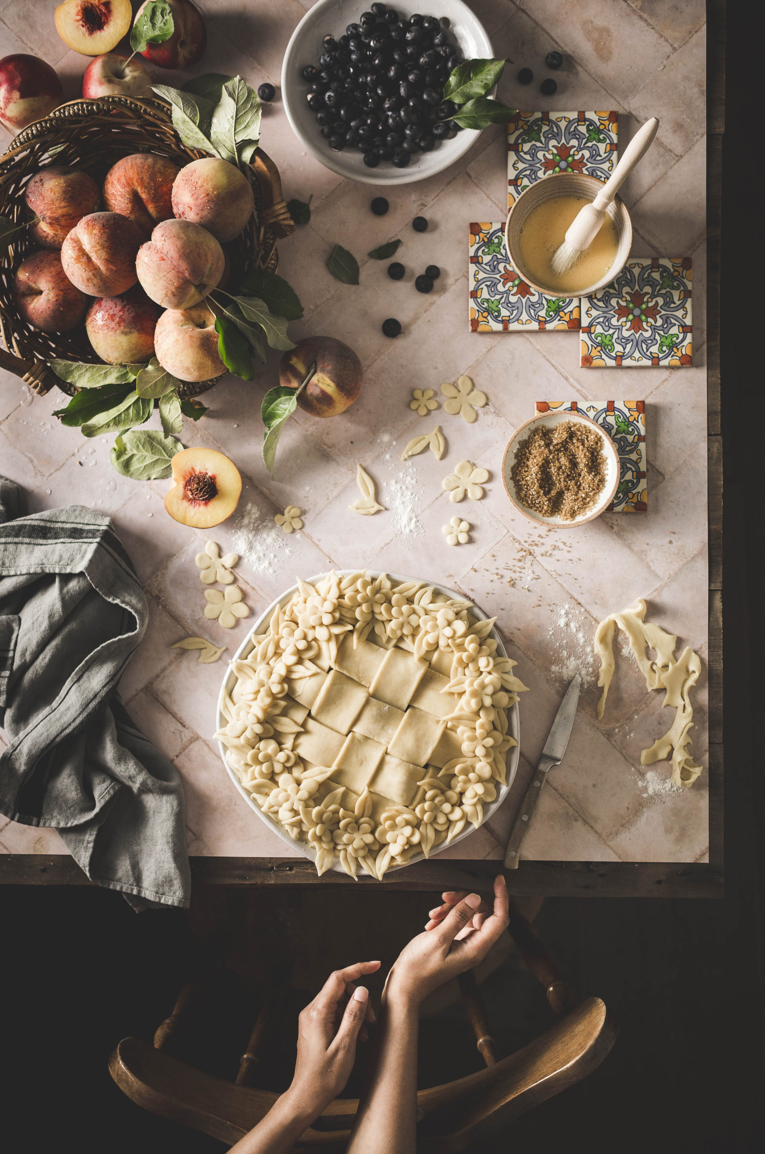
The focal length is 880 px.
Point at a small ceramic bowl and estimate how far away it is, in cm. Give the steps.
Pixel: (565, 189)
Edge pixels: (510, 209), (631, 246)
Span in pixels = √((631 - 510)² + (246 - 209)²) = 127 px
Physical span ≈ 11.4 cm
Distance = focal length · physical span / span in pixels = 880 · 11.4 / 127 = 79.0 cm
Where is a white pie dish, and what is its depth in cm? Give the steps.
Pixel: (270, 820)
Edge pixels: (221, 682), (515, 772)
Span in pixels = √((515 - 221)² + (772 - 682)²) = 307 px
Physical span ≈ 26.5 cm
Distance = focal length · physical span / span in pixels = 880 · 26.5 / 307 = 76.0 cm
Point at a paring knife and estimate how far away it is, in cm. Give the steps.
Pixel: (541, 771)
Edge pixels: (507, 868), (578, 674)
Span in pixels = √((578 - 507)² + (868 - 674)²) = 207 px
Physical span ≈ 19.0 cm
Distance = focal length · physical span / span in pixels = 880 · 19.0 / 207 = 80.8 cm
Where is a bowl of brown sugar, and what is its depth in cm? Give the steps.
Pixel: (561, 469)
Edge pixels: (504, 456), (617, 482)
Span in pixels = √((617 - 504)² + (482 - 456)²) = 116 px
Physical span ≈ 10.5 cm
Distance = focal length · physical span / span in pixels = 880 · 10.5 / 116 = 79.7 cm
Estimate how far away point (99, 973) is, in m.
1.03
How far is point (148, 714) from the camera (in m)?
0.85
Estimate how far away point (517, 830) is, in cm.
80.4
